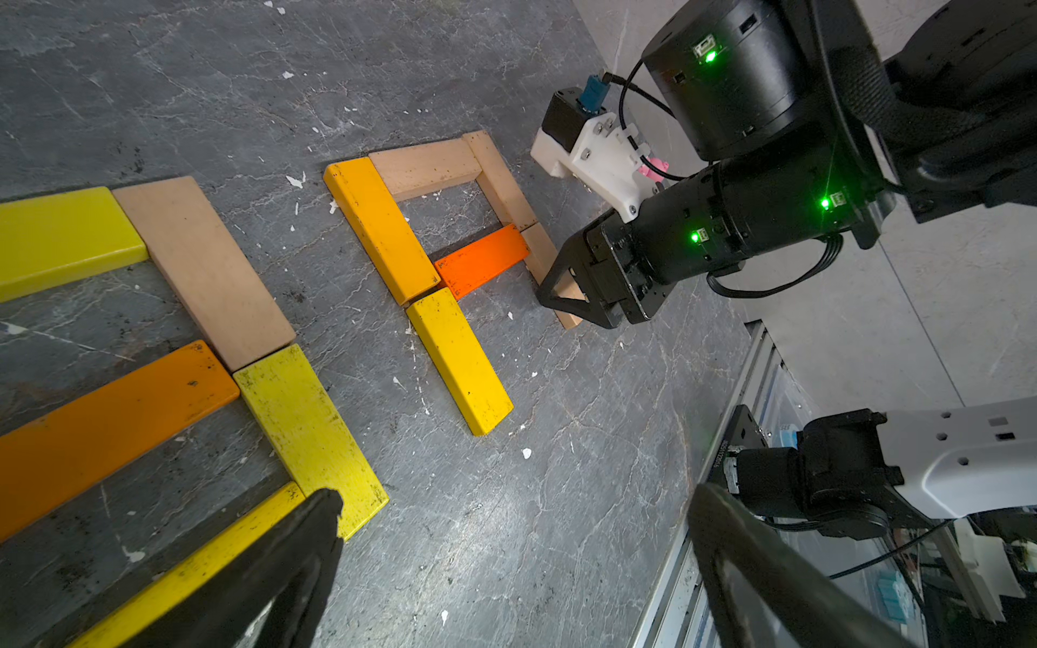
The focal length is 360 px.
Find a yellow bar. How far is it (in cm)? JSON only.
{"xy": [282, 390], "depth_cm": 17.2}
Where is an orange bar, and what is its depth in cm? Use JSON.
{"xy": [480, 262], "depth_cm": 27.0}
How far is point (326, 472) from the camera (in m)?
0.17
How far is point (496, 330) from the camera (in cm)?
27.6
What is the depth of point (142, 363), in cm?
15.6
